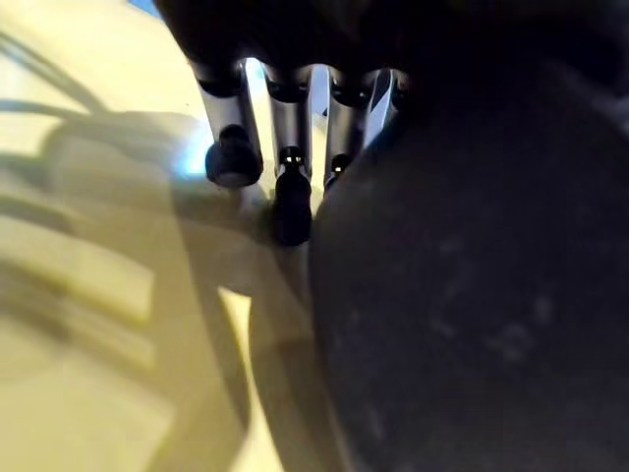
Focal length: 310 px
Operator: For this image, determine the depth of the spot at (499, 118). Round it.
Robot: about 5 centimetres
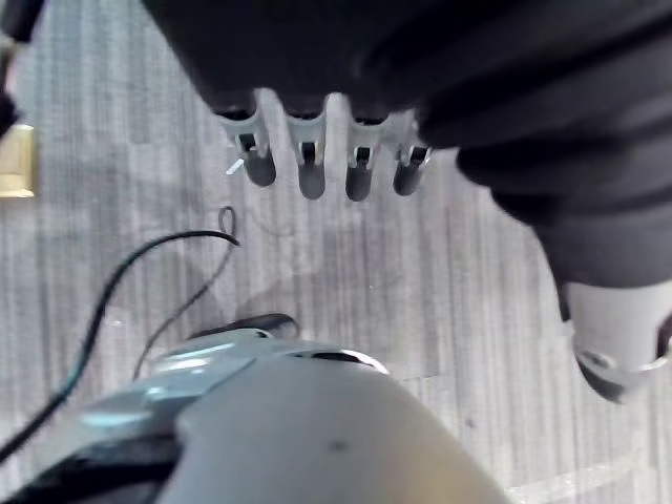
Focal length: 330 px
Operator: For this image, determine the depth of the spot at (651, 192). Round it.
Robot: about 7 centimetres
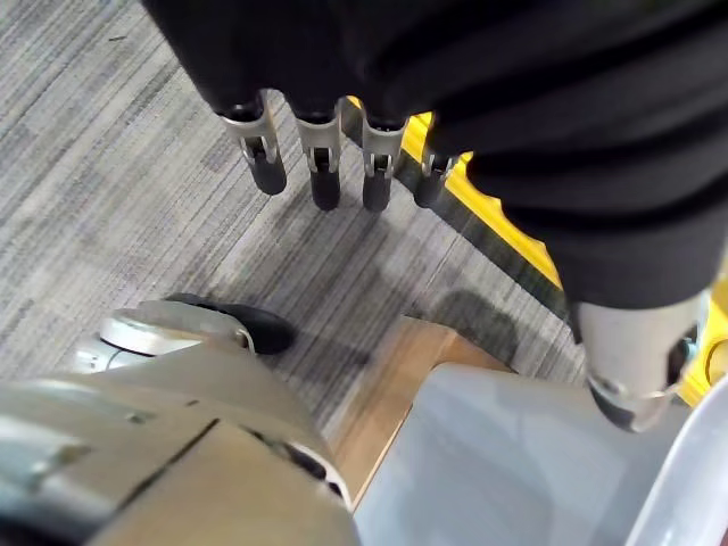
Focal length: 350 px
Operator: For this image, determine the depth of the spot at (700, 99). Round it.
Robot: about 4 centimetres
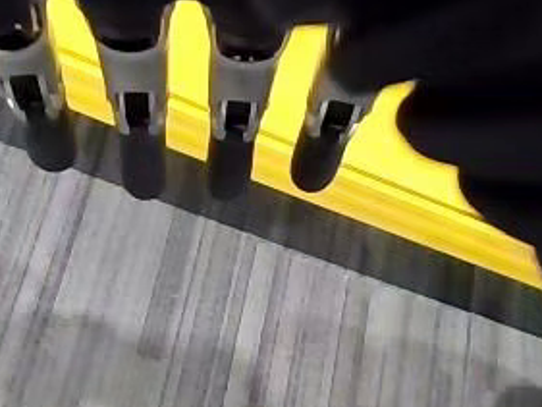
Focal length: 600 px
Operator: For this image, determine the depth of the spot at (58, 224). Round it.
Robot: about 62 centimetres
